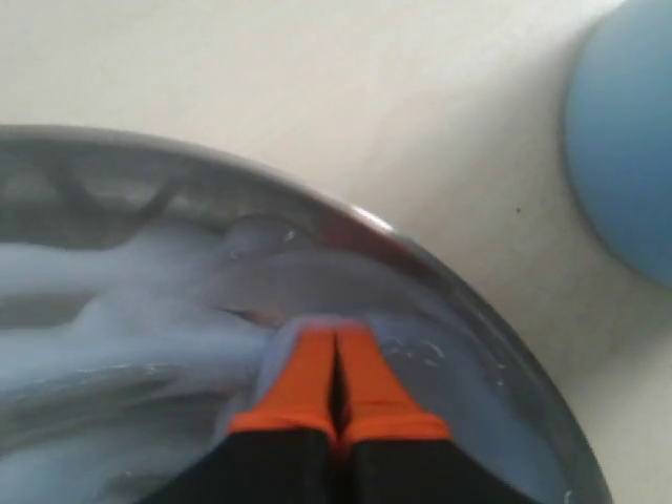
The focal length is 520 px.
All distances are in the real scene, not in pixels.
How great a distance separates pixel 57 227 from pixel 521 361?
115mm

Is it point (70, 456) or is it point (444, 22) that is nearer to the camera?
point (70, 456)

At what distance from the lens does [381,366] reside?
3.80 inches

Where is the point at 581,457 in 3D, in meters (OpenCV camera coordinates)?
(0.065, 0.061, 0.138)

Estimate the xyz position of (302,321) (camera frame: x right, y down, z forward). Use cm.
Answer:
(-0.8, 2.2, 12.2)

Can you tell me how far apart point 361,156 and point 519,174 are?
0.043 meters

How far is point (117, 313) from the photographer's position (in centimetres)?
11.3

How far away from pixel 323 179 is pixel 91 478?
8.4 centimetres

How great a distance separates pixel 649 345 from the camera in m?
0.145

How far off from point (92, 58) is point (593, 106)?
119 mm

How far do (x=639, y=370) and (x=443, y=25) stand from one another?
4.23 inches

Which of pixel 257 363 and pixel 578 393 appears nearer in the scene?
pixel 257 363

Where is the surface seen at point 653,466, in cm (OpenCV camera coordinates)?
(8.9, 6.6, 14.5)

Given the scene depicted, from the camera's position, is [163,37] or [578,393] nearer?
[163,37]

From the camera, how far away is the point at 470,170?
134mm

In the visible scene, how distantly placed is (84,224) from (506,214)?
10.2 cm

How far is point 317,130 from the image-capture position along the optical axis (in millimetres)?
126

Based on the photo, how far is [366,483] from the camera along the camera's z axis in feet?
0.205

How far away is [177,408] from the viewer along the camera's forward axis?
0.116m

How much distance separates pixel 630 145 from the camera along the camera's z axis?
11.9cm

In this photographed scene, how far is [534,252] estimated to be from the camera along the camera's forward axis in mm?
138
